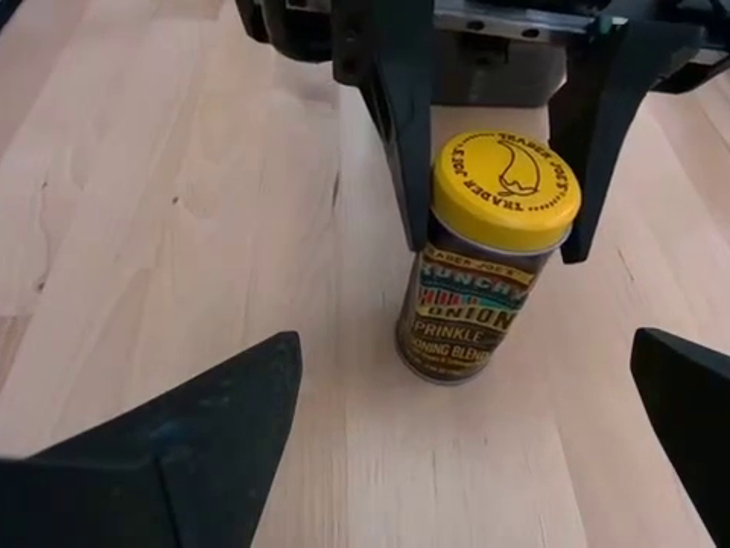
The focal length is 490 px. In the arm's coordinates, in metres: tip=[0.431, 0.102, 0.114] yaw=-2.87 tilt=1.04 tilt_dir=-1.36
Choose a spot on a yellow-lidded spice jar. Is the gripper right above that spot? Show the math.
Yellow-lidded spice jar: at (505, 200)
Going straight down, the gripper lands at: (412, 496)
Error right in the image: about 0.017 m
Error up in the image: about 0.053 m
Image right, in the arm's axes = (cos(yaw), sin(yaw)) = (cos(-2.87), sin(-2.87)) = (-0.963, -0.268)
Image up, in the arm's axes = (-sin(yaw), cos(yaw)) = (0.268, -0.963)
Move = error right * image right + error up * image up = 0.017 * (-0.963, -0.268) + 0.053 * (0.268, -0.963) = (-0.002, -0.056) m
Goal = tip + move = (0.431, 0.102) + (-0.002, -0.056) = (0.429, 0.046) m
Length of the move = sqrt((-0.002)^2 + (-0.056)^2) = 0.056 m
Lined up (within 0.02 m)? 0.056 >= 0.02, so no
